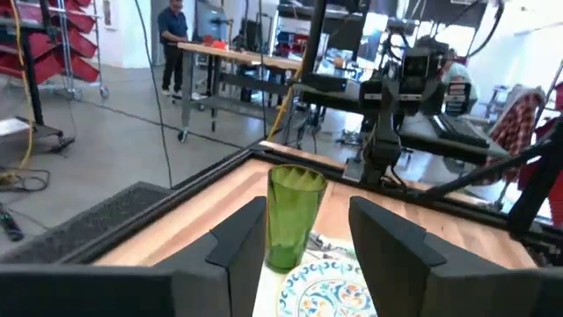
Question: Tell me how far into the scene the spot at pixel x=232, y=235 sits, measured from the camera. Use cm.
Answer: 7.3 centimeters

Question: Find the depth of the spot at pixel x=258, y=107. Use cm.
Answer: 365.6 centimeters

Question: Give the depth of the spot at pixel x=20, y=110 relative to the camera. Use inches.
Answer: 106.9 inches

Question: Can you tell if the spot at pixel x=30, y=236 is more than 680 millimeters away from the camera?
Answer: yes

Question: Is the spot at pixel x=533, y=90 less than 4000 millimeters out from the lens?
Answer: yes

